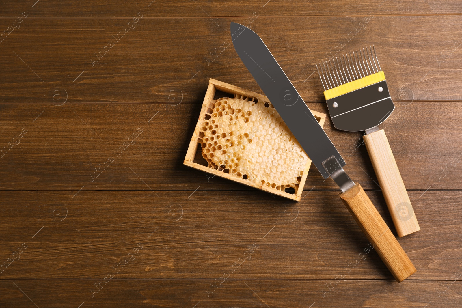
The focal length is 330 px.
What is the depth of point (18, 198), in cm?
40.7
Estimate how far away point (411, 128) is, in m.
0.411
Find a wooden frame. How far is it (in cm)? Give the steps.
Pixel: (230, 176)
Endpoints: (202, 107), (301, 193)
Span in pixels = √((301 − 202)² + (193 − 107)²) = 131 px
Actual span ≈ 15.1 cm
Depth = focal length × actual span / span in pixels = 330 × 15.1 / 131 = 38.0 cm
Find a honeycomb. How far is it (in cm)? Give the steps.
Pixel: (251, 143)
Endpoints: (206, 113), (301, 177)
Span in pixels = √((301 − 206)² + (177 − 113)²) = 115 px
Actual span ≈ 13.3 cm
Depth = focal length × actual span / span in pixels = 330 × 13.3 / 115 = 38.2 cm
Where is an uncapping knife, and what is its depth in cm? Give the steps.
Pixel: (318, 146)
Endpoints: (233, 22), (408, 275)
Span in pixels = √((408 − 233)² + (275 − 22)²) = 308 px
Actual span ≈ 34.8 cm
Depth = focal length × actual span / span in pixels = 330 × 34.8 / 308 = 37.3 cm
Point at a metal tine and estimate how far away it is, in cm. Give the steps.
Pixel: (347, 67)
Endpoints: (343, 55), (350, 80)
Span in pixels = √((350 − 343)² + (80 − 55)²) = 26 px
Actual span ≈ 3.3 cm
Depth = focal length × actual span / span in pixels = 330 × 3.3 / 26 = 41.9 cm
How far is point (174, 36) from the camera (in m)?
0.419
